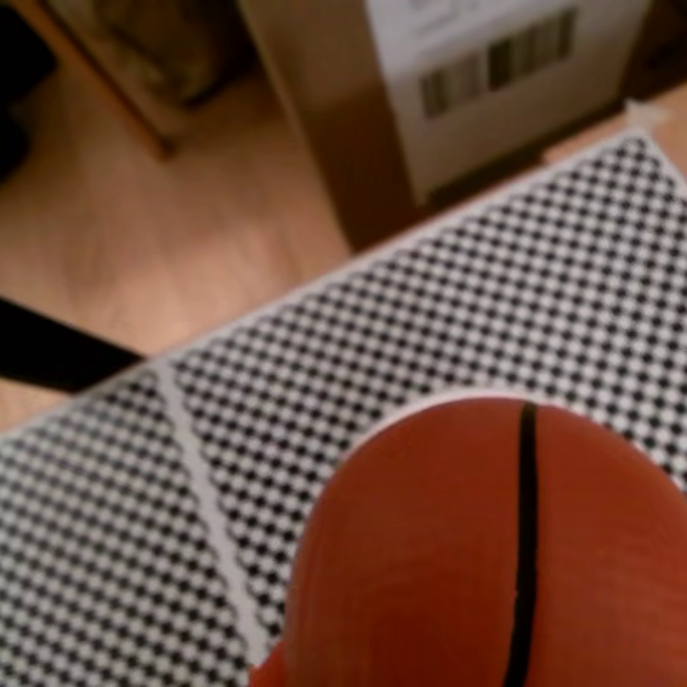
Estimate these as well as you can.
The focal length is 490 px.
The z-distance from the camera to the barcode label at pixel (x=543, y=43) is 35 centimeters.
